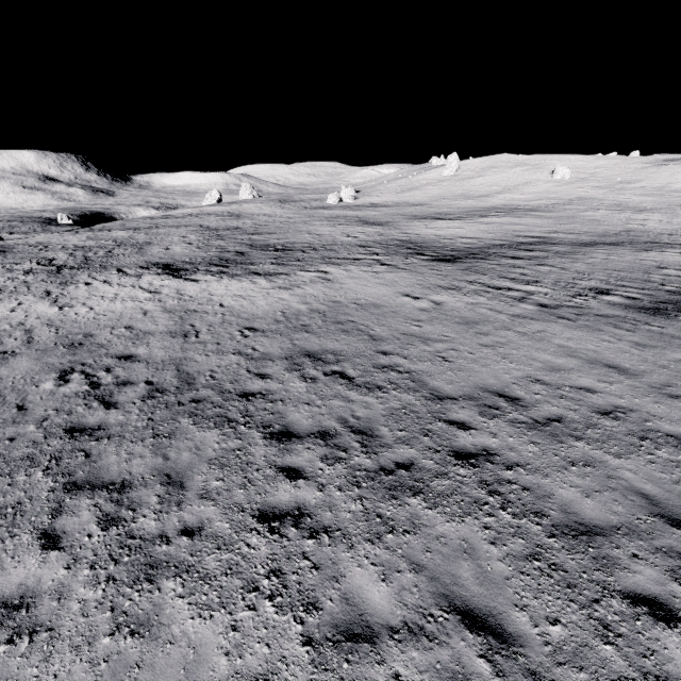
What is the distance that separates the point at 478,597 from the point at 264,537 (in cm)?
335

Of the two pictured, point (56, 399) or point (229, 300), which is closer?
point (56, 399)

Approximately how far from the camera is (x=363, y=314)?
15.1 m

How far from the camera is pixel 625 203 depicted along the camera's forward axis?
4703 centimetres

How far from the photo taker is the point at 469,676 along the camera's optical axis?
159 inches

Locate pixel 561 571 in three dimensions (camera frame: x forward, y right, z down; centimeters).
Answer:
(507, 329, 345)

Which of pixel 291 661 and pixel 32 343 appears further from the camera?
pixel 32 343

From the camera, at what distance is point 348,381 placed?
10.1 m

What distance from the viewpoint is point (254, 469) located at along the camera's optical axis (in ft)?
23.1

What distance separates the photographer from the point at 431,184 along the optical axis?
7694 cm

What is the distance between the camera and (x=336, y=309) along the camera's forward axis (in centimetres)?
1585

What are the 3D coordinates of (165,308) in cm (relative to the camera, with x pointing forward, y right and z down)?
(1666, -856, -159)

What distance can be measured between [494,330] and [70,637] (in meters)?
13.6

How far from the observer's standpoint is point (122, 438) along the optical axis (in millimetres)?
8031

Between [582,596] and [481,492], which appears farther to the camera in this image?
[481,492]

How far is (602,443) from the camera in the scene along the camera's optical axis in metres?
7.48

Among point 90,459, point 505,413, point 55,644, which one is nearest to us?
point 55,644

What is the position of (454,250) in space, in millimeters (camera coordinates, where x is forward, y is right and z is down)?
(27984, 9401, -7390)

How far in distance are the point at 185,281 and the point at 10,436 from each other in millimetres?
14447

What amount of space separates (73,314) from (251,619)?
55.7 ft

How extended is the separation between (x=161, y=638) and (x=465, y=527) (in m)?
4.71

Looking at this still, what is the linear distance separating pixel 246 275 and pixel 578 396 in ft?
62.7

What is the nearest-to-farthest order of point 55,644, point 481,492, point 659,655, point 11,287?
point 659,655, point 55,644, point 481,492, point 11,287
